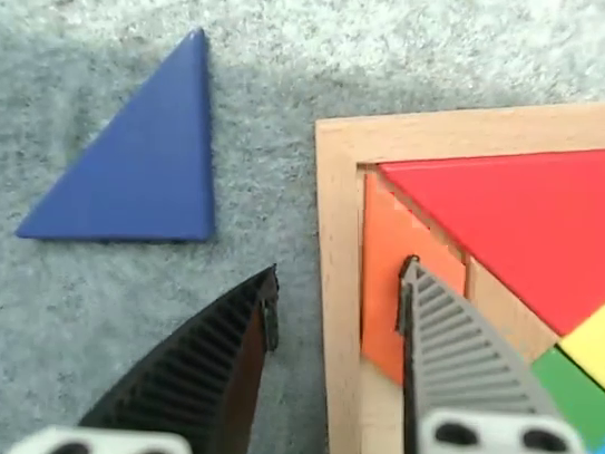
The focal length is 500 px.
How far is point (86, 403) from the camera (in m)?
0.15
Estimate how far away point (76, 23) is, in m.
0.11
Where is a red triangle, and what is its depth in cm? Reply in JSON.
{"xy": [564, 225], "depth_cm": 12.2}
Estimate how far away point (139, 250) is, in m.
0.13
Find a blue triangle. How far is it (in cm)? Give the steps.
Position in the image: (140, 184)
Endpoints: (105, 128), (214, 226)
Size in pixels = √((214 - 105)² + (226 - 128)²) = 147 px
Real size ≈ 3.3 cm
Distance = focal length × real size / size in pixels = 500 × 3.3 / 147 = 11.2 cm
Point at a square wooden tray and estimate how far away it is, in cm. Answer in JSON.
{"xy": [363, 399], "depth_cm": 14.5}
